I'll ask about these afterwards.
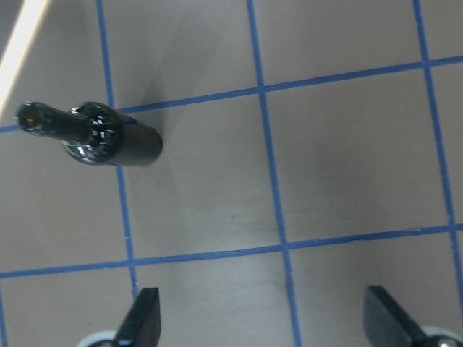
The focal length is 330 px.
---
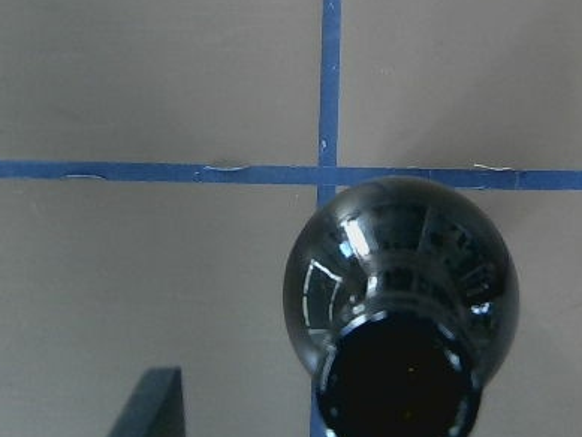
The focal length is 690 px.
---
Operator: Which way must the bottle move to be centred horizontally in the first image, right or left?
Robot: Right
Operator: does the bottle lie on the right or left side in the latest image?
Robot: Right
